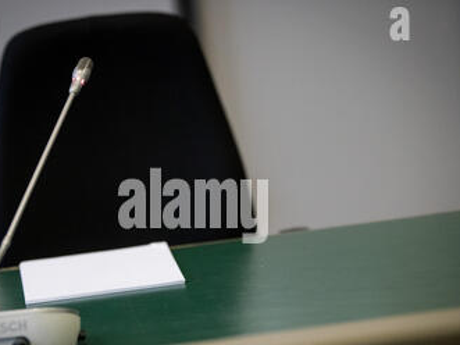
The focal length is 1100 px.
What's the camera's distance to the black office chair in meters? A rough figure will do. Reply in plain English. The black office chair appears at a camera distance of 2.2 m.
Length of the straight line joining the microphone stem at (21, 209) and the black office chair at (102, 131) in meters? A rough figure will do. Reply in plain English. The vector from the microphone stem at (21, 209) to the black office chair at (102, 131) has a length of 0.8 m.
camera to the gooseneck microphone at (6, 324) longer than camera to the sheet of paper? No
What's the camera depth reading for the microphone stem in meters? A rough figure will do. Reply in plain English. The microphone stem sits 1.4 m from the camera.
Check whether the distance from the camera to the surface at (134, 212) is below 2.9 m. Yes
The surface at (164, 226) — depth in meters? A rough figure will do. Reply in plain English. The surface at (164, 226) is at a depth of 2.3 m.
